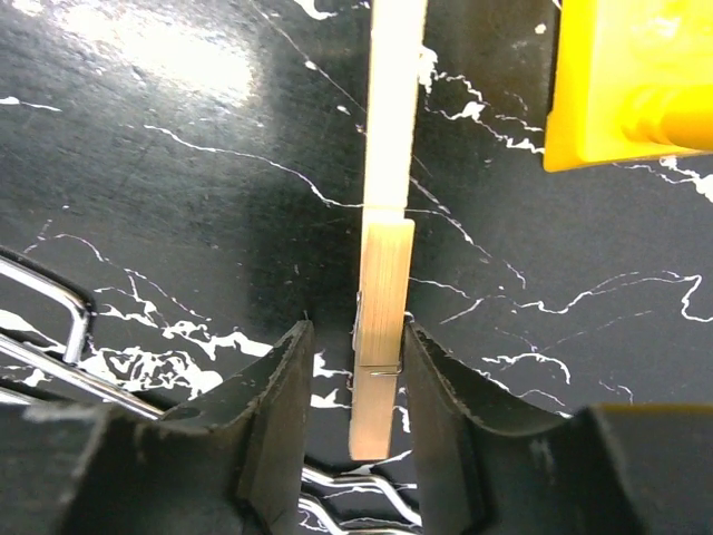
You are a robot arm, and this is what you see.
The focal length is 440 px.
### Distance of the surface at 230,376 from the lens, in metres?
0.156 metres.

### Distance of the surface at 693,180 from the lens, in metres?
0.146 metres.

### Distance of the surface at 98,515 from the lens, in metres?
0.031 metres.

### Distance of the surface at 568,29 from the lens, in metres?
0.119 metres.

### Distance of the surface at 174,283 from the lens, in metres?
0.141 metres.

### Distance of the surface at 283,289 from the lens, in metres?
0.145 metres.

